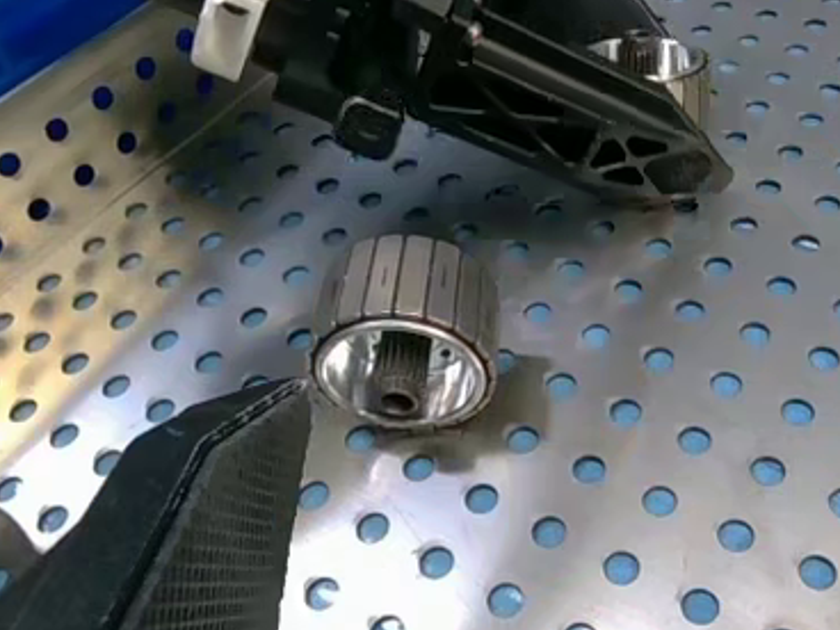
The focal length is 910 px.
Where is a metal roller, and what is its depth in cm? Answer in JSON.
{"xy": [407, 302], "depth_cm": 15.9}
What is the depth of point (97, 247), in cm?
23.8
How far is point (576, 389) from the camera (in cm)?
19.1
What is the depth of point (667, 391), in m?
0.186
